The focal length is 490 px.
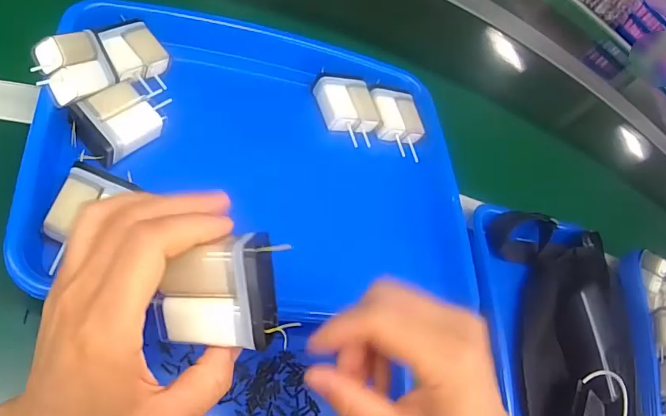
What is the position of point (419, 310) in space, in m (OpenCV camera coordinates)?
(0.039, 0.043, 0.207)

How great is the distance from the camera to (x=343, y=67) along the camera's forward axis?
429 mm

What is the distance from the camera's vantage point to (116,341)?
6.31 inches

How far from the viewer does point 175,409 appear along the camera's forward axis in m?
0.176

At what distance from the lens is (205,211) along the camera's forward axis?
0.654 feet

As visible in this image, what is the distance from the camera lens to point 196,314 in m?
0.197

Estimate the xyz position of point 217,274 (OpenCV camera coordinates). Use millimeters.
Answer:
(-46, 27, 190)

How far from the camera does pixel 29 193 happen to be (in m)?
0.238

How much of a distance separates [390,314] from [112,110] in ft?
0.708

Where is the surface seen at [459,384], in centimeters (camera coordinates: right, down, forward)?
(5.7, 7.2, 19.4)

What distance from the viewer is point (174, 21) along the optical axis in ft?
1.183

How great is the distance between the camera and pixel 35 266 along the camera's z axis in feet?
0.726

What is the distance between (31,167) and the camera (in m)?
0.244
